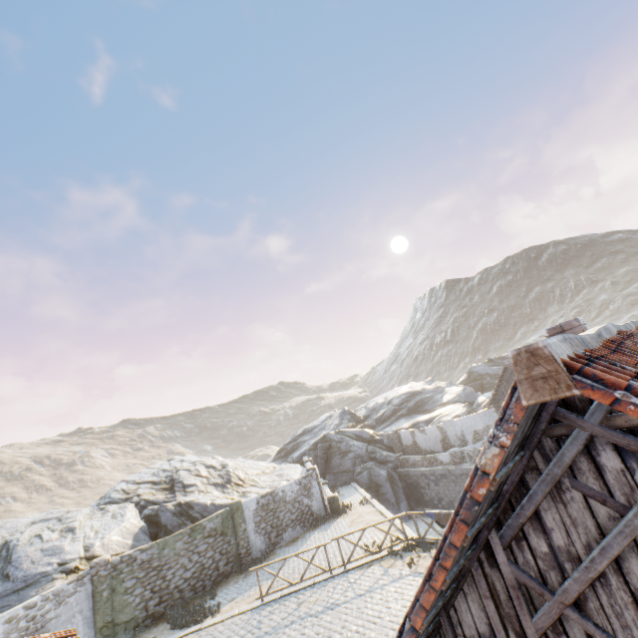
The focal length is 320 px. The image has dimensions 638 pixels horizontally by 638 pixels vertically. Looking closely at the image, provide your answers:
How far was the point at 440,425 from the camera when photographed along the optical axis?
25.9 metres

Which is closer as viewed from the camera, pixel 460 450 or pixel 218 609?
pixel 218 609

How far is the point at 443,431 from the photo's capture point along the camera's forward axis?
25.7 meters

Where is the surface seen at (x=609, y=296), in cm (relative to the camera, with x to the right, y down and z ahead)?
(7105, -548, 7800)

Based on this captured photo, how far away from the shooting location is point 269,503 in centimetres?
1912

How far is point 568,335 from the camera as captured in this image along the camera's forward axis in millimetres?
2303

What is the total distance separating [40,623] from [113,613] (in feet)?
8.10

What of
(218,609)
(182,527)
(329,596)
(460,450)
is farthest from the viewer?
(460,450)

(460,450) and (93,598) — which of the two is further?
(460,450)

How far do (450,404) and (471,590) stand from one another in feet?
126

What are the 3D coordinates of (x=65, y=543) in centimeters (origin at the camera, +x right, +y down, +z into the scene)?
(-1202, 1065, 1511)

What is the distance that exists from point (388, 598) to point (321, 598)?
8.99 feet

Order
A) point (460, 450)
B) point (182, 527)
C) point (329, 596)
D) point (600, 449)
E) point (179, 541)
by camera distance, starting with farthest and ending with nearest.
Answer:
1. point (460, 450)
2. point (182, 527)
3. point (179, 541)
4. point (329, 596)
5. point (600, 449)

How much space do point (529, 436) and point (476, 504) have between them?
728 millimetres

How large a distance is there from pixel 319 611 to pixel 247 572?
6.88 meters

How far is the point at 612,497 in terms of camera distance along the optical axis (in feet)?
6.97

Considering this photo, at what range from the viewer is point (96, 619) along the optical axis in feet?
42.5

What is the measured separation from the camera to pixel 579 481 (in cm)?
225

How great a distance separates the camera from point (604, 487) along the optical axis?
2152mm

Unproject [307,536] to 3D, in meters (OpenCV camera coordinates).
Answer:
(-0.67, 12.75, 18.67)

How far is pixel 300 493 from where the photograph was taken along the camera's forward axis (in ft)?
67.6

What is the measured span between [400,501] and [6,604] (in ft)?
78.5

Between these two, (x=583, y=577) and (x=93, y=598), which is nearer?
(x=583, y=577)
